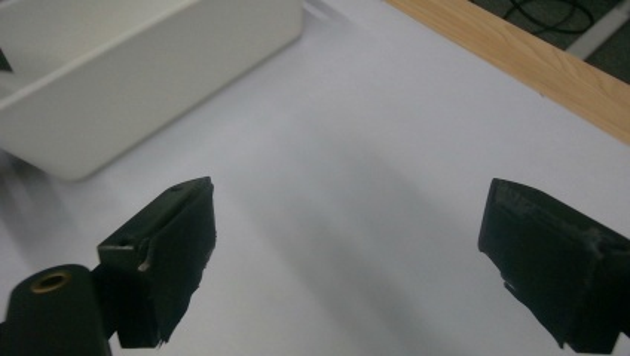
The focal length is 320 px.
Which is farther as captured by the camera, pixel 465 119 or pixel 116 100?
pixel 465 119

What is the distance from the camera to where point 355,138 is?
0.931 ft

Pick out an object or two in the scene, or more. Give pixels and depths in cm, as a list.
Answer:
- bin (149,82): 24.4 cm

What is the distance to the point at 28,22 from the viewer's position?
9.63 inches

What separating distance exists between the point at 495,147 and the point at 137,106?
0.297 m

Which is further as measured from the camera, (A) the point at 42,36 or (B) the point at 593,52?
(B) the point at 593,52

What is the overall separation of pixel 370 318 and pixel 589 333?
0.169m

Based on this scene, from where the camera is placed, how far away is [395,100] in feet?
0.990

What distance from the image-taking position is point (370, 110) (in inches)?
11.70

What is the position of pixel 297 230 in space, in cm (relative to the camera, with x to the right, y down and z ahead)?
(-1.3, 4.1, 24.8)

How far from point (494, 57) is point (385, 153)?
0.190 metres

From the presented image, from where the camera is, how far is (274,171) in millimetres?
271

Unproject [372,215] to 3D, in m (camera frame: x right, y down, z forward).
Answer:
(0.045, 0.030, 0.252)

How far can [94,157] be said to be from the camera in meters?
0.255

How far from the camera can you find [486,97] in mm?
301

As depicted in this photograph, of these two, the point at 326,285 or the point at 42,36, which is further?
the point at 42,36

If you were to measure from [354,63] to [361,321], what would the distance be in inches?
9.35

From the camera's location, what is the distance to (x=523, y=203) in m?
0.075
